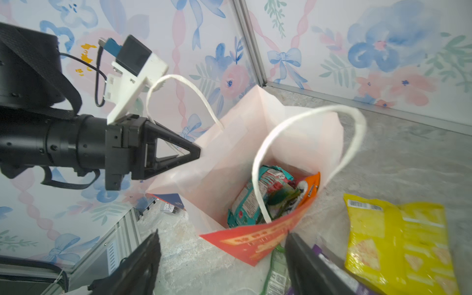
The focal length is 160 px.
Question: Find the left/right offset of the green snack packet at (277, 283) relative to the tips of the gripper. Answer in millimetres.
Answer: It comes to 105 mm to the right.

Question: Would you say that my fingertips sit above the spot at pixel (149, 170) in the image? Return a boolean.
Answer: False.

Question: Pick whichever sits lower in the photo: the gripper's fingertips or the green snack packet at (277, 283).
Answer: The green snack packet at (277, 283) is lower in the photo.

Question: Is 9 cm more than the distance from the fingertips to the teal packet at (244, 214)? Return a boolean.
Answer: False

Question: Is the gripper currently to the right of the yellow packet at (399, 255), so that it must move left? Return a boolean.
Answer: False

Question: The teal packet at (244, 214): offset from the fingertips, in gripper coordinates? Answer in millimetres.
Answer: Go 43 mm to the right, 158 mm down and 162 mm forward.

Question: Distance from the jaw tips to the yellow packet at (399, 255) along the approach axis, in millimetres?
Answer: I'd say 96 mm.

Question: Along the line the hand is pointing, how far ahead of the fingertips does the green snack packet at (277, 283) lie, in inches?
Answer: 4.2 in ahead.

